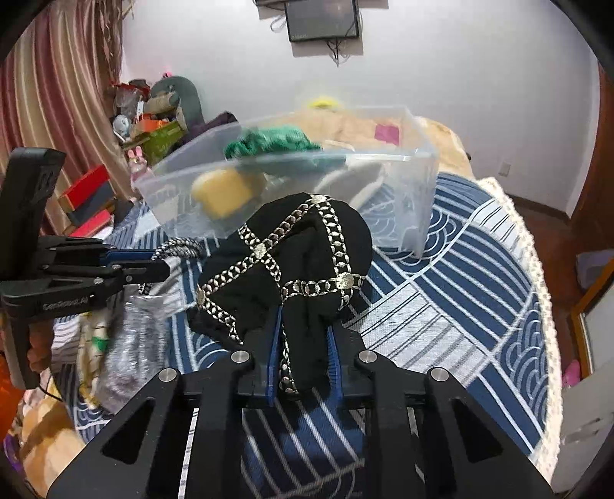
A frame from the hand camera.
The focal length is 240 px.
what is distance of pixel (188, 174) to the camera Around 6.0 inches.
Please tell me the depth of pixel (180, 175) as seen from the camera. Roughly 6.1 inches.
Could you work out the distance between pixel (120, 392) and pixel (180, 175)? Approximately 6.3 inches.
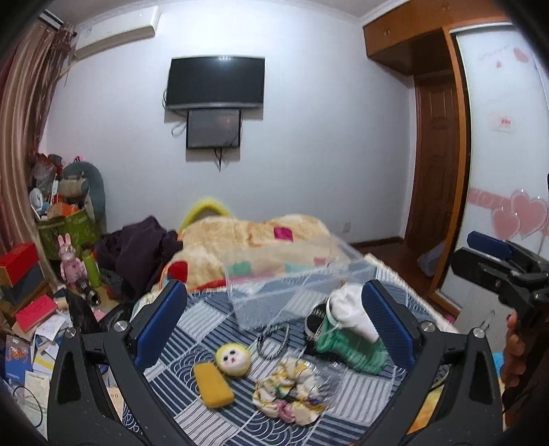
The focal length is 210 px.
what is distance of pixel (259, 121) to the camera Around 57.9 inches.
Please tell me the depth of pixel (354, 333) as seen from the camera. Roughly 9.4 inches.
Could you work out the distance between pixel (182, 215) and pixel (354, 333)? Approximately 60.6 inches.
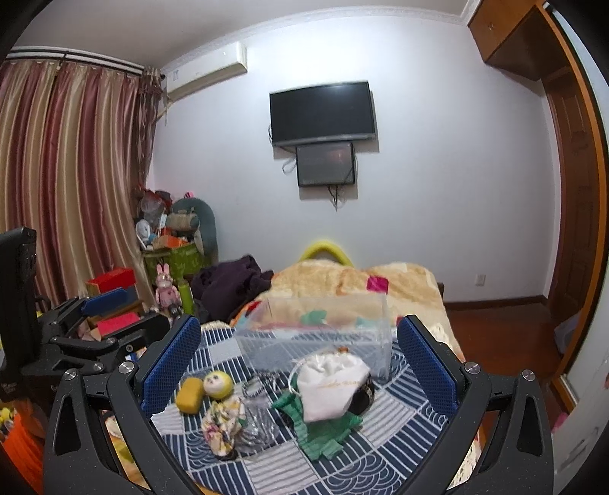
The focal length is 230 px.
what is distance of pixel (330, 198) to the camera Around 62.6 inches.
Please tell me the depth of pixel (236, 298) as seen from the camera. Roughly 33.3 inches.
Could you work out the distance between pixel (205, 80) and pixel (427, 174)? Approximately 76.1 inches.
